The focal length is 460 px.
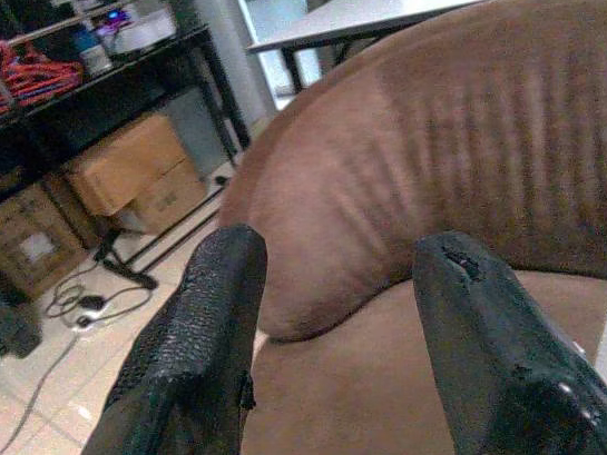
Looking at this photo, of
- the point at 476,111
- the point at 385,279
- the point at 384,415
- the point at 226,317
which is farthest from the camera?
the point at 385,279

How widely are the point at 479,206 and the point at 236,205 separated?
0.356 metres

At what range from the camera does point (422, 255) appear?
9.2 cm

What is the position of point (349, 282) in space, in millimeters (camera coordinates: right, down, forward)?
(71, 85, 705)

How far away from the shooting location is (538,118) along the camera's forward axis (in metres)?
0.594

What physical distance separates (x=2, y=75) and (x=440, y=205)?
1369mm

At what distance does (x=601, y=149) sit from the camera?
22.13 inches

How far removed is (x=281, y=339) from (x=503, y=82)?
1.636ft

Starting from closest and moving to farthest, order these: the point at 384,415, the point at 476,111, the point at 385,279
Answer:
the point at 384,415 → the point at 476,111 → the point at 385,279

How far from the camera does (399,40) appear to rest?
0.698 m

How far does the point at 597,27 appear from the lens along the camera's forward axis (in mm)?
553

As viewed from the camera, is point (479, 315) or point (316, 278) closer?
point (479, 315)

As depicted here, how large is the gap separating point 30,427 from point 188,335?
1512 millimetres

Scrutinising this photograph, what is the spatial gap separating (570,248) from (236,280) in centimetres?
67.2

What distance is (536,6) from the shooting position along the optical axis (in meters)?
0.604

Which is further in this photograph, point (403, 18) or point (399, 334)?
point (403, 18)

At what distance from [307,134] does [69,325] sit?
4.426 feet

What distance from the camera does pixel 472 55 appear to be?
0.629 meters

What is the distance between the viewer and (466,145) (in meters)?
0.643

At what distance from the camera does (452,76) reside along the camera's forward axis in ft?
2.099

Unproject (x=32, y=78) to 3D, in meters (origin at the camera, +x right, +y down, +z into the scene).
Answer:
(-0.837, -0.462, 1.376)

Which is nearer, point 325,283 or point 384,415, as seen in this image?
point 384,415

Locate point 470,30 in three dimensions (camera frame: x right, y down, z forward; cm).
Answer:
(24.0, -28.4, 63.8)
